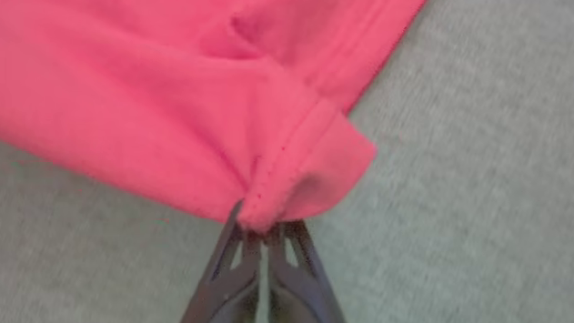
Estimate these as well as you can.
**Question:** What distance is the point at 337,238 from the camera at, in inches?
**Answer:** 6.5 in

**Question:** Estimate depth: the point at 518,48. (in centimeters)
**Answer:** 18.5 cm

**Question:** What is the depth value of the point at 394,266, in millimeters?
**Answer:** 165 mm

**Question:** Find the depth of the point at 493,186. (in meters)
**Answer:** 0.173 m

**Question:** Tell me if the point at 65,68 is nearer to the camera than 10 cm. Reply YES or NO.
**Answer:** NO

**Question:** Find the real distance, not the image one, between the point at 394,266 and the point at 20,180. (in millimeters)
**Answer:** 144 mm

